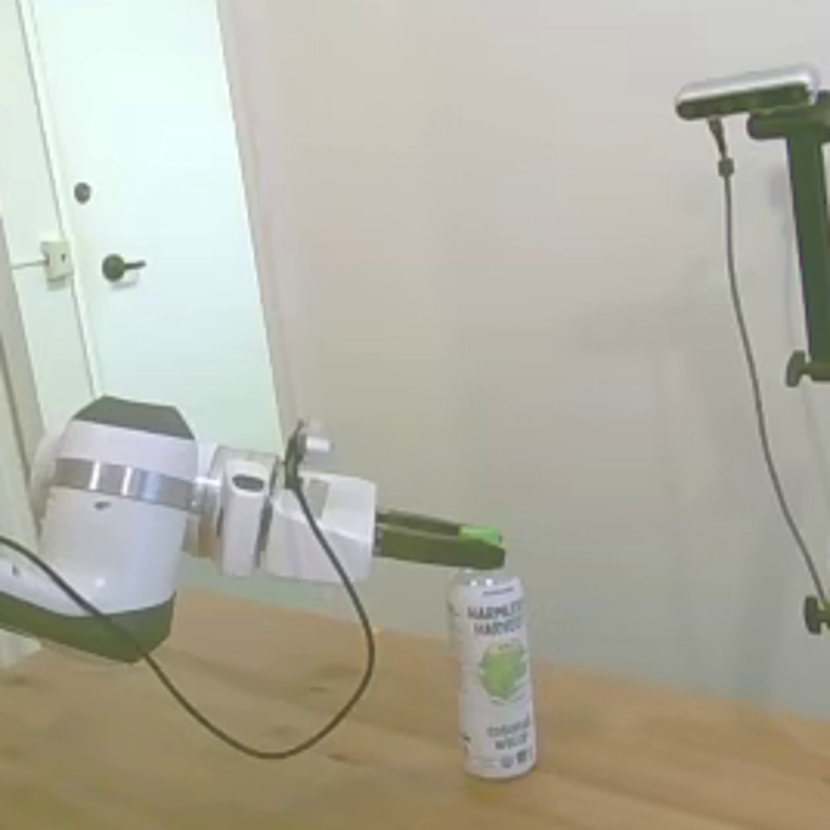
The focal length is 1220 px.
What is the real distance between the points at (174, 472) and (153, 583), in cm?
7.5
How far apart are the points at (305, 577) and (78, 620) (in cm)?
15.6
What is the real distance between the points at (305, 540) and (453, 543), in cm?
13.0
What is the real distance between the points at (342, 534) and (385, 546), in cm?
7.5
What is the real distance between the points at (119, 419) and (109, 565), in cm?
9.6
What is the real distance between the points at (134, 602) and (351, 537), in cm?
15.1
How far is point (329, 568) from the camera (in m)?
0.834
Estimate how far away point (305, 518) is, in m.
0.834
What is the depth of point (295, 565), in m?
0.837
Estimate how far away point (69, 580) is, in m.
0.784
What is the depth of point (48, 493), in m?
0.891
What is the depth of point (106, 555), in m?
0.790
